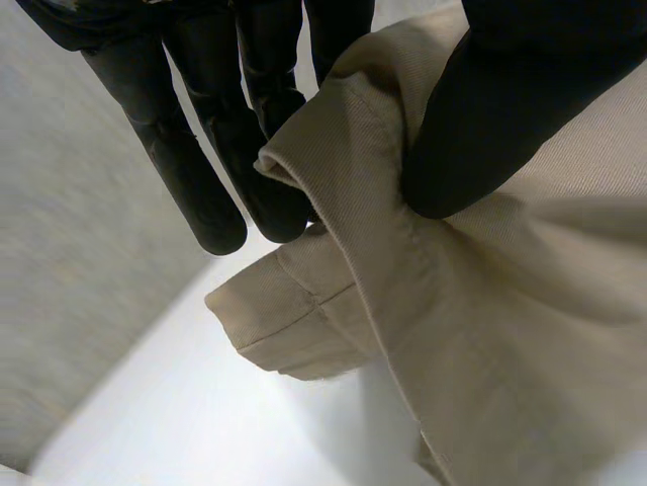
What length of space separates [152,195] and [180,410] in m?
0.339

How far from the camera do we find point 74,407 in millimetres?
601

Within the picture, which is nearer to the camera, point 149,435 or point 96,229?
point 149,435

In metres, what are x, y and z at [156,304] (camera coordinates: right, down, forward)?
(-0.272, 0.094, 0.640)

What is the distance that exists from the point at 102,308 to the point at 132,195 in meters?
0.178

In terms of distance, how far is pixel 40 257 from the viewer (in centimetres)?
55.5

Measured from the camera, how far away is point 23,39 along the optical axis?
1.679ft

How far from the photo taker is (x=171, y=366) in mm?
506

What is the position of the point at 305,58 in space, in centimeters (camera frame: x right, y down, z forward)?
(-3.3, -33.3, 70.0)

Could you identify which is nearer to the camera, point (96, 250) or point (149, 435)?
point (149, 435)

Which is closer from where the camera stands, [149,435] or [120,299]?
[149,435]

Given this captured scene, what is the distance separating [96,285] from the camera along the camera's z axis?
1.950 feet

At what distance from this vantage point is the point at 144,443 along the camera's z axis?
1.374 ft

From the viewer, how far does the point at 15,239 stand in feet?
1.765

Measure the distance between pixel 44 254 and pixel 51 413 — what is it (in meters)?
0.241

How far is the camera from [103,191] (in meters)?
0.581
